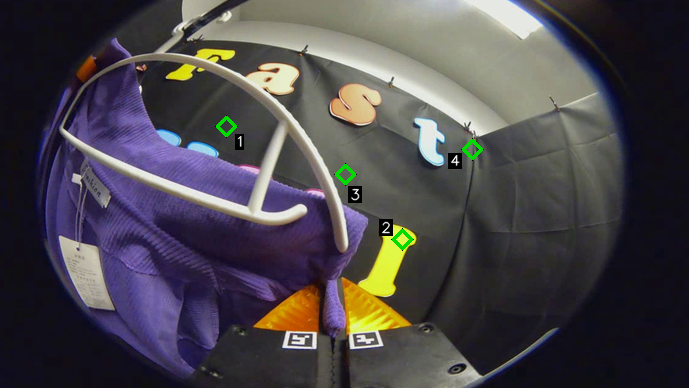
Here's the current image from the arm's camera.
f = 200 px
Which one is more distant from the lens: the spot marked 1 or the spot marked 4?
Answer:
spot marked 4
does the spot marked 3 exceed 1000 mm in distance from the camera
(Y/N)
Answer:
N.
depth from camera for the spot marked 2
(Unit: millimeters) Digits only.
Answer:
661
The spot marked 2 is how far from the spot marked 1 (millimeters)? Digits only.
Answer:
744
